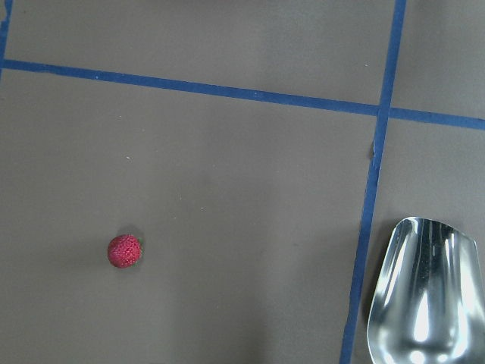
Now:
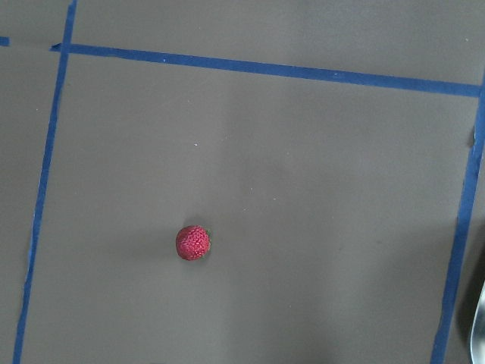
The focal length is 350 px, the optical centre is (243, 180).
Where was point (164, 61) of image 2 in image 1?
[96, 77]
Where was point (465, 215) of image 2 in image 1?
[367, 219]
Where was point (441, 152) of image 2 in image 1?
[346, 163]
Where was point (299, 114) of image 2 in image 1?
[224, 130]
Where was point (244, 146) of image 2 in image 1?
[173, 159]
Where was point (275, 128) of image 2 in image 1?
[202, 142]
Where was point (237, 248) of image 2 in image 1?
[168, 254]
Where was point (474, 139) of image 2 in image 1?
[373, 152]
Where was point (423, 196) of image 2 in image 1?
[332, 202]
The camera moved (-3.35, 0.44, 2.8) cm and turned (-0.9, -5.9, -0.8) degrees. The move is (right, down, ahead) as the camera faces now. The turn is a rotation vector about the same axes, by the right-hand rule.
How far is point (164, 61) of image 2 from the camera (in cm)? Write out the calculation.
Match in image 1: (96, 77)
Lens distortion: small
Corrected for the turn = (96, 77) rotated by (0.9, 5.9, 0.8) degrees = (138, 73)
Parallax in x = 138 − 164 = -26 px
Pixels from centre = 138 − 243 = -105 px
Depth = (focal length × move right − pixels from centre × move ahead) / parallax = (350 × (-3.35) − (-105) × 2.8) / (-26) = (-1172.5 − (-294)) / (-26) = -878.5 / (-26) = 33.8 cm
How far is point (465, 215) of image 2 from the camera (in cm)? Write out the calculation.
Match in image 1: (367, 219)
Lens distortion: small
Corrected for the turn = (367, 219) rotated by (0.9, 5.9, 0.8) degrees = (408, 217)
Parallax in x = 408 − 465 = -57 px
Pixels from centre = 408 − 243 = 165 px
Depth = (focal length × move right − pixels from centre × move ahead) / parallax = (350 × (-3.35) − 165 × 2.8) / (-57) = (-1172.5 − 462) / (-57) = -1634.5 / (-57) = 28.7 cm
